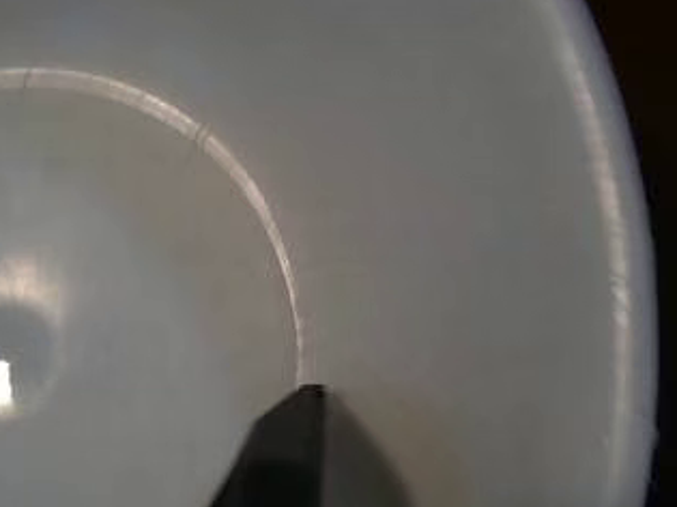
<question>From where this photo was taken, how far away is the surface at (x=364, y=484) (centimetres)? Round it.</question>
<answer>11 centimetres.</answer>
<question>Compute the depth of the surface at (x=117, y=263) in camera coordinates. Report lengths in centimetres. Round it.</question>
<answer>13 centimetres.</answer>
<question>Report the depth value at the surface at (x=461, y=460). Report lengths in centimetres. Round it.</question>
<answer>9 centimetres.</answer>
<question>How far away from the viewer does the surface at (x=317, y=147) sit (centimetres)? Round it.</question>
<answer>12 centimetres.</answer>
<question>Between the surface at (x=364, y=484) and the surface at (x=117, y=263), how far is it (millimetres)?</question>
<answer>48 millimetres.</answer>
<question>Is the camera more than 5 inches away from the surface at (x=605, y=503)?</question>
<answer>Nope.</answer>
